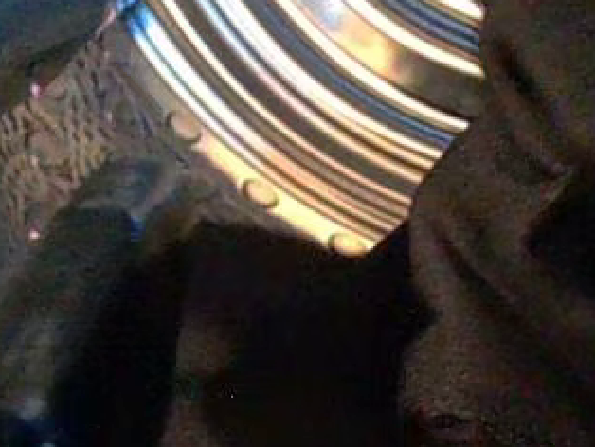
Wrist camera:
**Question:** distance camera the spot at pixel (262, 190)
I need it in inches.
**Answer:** approximately 17.3 inches

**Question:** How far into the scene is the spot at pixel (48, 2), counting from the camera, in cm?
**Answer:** approximately 37.7 centimetres

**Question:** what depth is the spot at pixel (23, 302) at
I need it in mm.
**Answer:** approximately 60 millimetres

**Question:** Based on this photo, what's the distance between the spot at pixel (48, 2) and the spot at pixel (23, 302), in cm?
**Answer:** approximately 35.3 centimetres

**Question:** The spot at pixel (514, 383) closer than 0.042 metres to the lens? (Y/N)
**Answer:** N

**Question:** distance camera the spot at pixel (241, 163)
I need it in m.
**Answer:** approximately 0.441 metres

